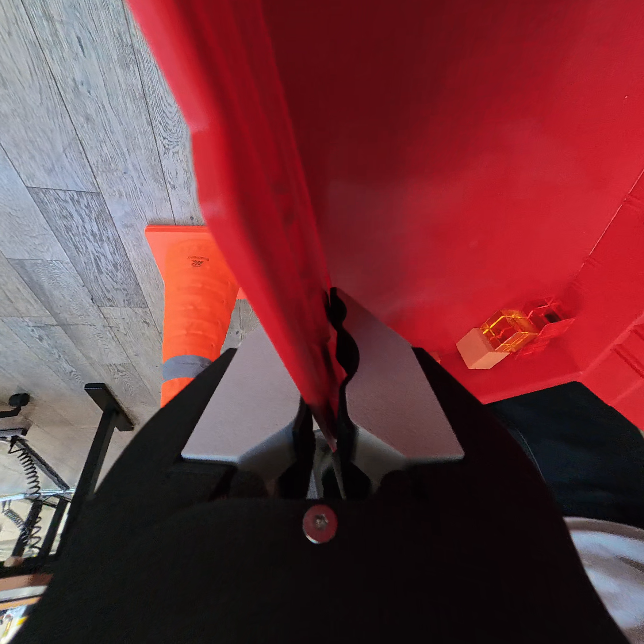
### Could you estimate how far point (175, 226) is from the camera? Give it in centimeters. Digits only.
87.5

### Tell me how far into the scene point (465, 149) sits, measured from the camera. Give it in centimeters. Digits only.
13.2

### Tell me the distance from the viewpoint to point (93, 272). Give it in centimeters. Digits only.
98.4

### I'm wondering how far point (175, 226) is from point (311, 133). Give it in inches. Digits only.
35.2

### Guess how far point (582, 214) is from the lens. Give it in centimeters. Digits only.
17.3

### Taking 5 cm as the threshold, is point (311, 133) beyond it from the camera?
Yes.

